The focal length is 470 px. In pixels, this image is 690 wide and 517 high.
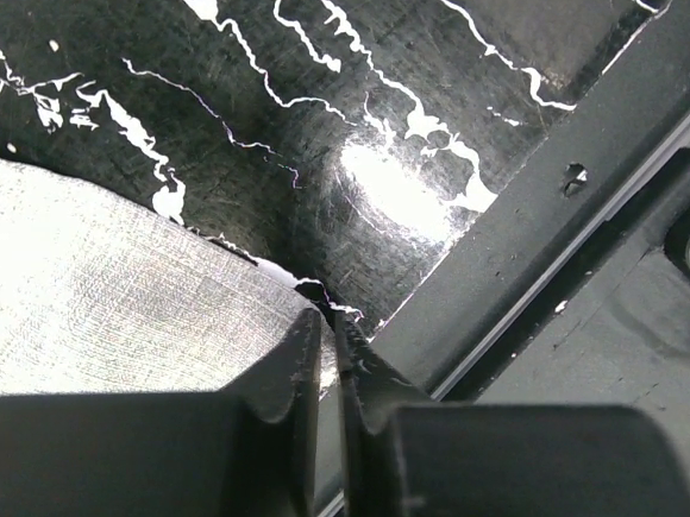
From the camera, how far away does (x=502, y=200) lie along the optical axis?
0.151 m

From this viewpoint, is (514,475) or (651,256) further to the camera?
(651,256)

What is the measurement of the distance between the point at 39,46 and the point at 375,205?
105 millimetres

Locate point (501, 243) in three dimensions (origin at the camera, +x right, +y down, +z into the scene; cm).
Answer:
(5.2, -0.5, 15.6)

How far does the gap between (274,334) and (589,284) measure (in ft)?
0.356

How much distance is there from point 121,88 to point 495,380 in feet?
0.502

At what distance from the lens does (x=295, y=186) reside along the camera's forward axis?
14.3cm

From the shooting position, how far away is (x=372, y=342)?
0.519 ft

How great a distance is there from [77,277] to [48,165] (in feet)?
0.112

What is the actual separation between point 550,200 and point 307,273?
0.278 ft

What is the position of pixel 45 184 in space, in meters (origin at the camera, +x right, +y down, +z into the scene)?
(-0.087, -0.022, 0.133)

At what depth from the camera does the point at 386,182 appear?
14.5 centimetres

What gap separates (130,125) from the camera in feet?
0.438

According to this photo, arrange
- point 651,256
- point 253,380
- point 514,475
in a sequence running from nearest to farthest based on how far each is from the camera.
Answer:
point 514,475 → point 253,380 → point 651,256

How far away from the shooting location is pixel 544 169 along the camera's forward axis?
15.2 centimetres

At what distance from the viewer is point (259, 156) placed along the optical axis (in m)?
0.139

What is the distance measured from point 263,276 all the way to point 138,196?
0.146 ft

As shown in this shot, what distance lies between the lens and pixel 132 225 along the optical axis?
0.140 m

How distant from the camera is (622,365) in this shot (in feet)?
0.545

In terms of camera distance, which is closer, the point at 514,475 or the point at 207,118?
the point at 514,475

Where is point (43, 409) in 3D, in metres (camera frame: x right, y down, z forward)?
(-0.022, 0.011, 0.033)

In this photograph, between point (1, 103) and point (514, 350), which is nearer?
point (1, 103)

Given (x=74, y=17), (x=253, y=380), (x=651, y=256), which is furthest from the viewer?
(x=651, y=256)
